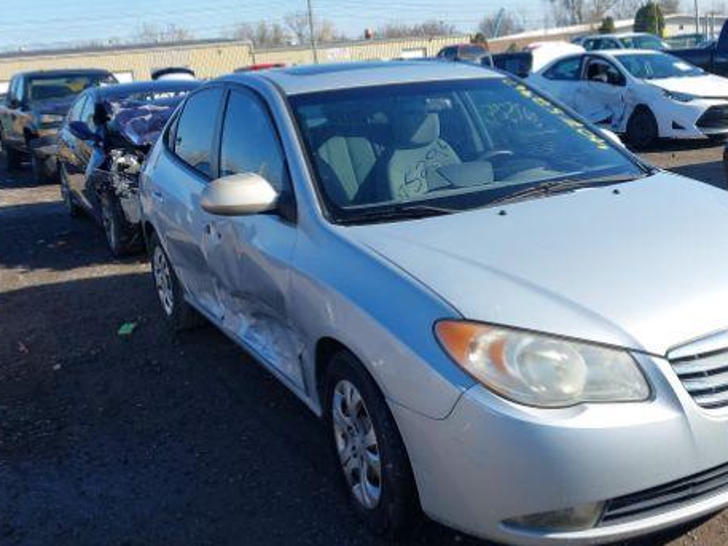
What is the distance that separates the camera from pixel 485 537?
262 cm

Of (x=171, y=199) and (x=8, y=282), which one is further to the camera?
(x=8, y=282)

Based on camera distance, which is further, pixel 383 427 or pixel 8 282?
pixel 8 282

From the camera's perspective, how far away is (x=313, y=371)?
340 cm

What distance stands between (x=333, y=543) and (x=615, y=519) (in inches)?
45.2

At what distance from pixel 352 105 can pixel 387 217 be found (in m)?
0.84

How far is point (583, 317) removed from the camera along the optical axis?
255 centimetres

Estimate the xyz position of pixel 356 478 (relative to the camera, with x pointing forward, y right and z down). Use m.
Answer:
(3.26, -0.03, 0.81)

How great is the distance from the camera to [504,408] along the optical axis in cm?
244

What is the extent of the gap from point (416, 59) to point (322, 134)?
4.53ft

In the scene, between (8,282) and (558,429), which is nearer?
(558,429)

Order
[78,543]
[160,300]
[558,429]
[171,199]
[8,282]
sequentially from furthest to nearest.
[8,282], [160,300], [171,199], [78,543], [558,429]

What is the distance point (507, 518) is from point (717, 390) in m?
0.75

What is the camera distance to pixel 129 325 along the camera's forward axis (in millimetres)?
6173

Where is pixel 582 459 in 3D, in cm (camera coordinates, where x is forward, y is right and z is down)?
(238, 64, 54)

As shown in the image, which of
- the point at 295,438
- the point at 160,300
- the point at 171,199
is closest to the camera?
the point at 295,438

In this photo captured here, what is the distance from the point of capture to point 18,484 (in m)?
3.95

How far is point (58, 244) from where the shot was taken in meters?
9.59

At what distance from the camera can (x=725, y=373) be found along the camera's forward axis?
98.2 inches

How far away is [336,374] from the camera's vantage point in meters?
3.16

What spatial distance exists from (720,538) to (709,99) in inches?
411

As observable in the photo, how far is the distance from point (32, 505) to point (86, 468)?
33cm

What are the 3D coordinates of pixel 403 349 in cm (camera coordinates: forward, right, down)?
(267, 13, 25)
